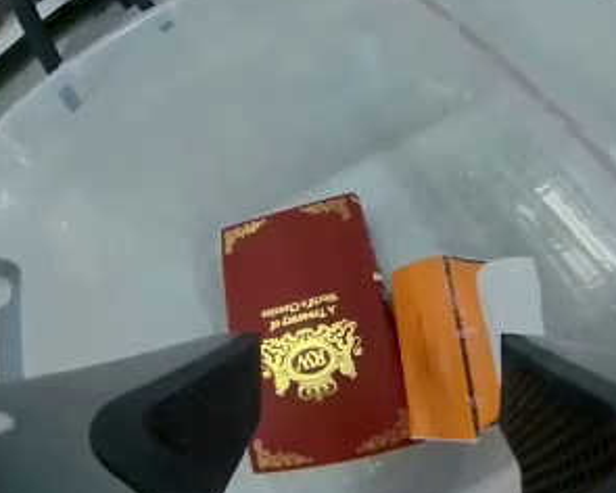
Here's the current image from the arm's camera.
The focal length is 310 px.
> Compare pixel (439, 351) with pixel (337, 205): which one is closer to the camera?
Pixel (439, 351)
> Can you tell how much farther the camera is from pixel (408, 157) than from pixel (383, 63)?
4.2 inches
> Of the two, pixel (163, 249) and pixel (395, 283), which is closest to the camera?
Pixel (395, 283)
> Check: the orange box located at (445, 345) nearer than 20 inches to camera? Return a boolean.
True
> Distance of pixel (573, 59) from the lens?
9.9 inches
